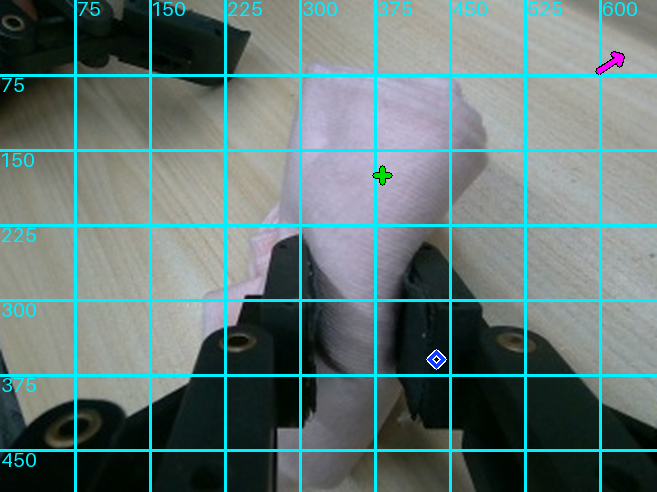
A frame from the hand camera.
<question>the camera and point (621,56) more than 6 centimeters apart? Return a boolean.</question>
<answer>true</answer>
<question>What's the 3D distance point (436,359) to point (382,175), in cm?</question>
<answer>About 3.3 centimeters apart.</answer>
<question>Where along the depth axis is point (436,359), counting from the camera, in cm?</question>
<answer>It's about 7.2 centimeters away.</answer>
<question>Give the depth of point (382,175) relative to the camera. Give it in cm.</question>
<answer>It's 8.1 centimeters away.</answer>
